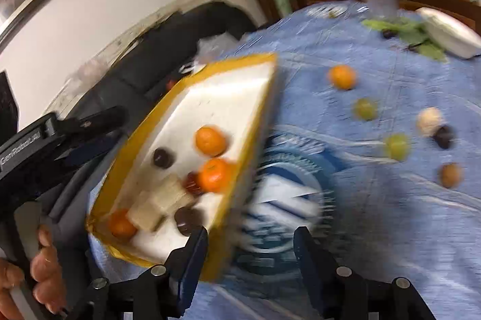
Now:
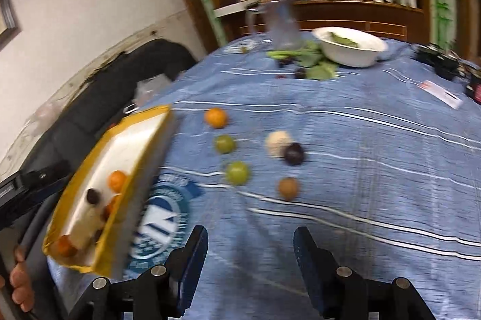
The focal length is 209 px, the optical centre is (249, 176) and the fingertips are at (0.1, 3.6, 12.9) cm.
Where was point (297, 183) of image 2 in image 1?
[461, 171]
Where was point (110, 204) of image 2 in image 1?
[205, 171]
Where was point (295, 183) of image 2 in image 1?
[460, 170]
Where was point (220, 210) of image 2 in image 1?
[380, 191]
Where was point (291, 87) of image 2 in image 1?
[410, 60]
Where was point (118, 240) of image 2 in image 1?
[228, 223]
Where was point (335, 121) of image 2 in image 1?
[466, 109]
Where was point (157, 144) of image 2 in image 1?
[270, 96]
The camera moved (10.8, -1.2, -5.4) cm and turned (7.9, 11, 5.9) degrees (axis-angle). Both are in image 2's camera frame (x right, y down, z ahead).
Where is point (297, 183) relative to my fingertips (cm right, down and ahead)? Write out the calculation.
Match in image 1: (461, 171)
Lens distortion: too large to triangulate
Depth by eye ≈ 19.3 cm
Right of the camera = (x - centre x) · depth / focal length = (297 - 249) · 19.3 / 209 = 4.4 cm
Down from the camera = (y - centre y) · depth / focal length = (183 - 176) · 19.3 / 209 = 0.6 cm
From the fingertips = (right, down, depth) - fingertips = (4.4, 0.6, 19.3) - (0.1, 3.6, 12.9) = (4.3, -3.0, 6.4) cm
If I closed now, would that point be between the fingertips? no
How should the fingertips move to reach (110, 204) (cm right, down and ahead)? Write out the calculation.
Match in image 1: (205, 171)
Lens distortion: too large to triangulate
Depth by eye ≈ 23.1 cm
Right of the camera ≈ -18.5 cm
Down from the camera ≈ 3.8 cm
From the fingertips = (right, down, depth) - fingertips = (-18.5, 3.8, 23.1) - (0.1, 3.6, 12.9) = (-18.6, 0.2, 10.2) cm
If I closed now, would that point be between the fingertips? no
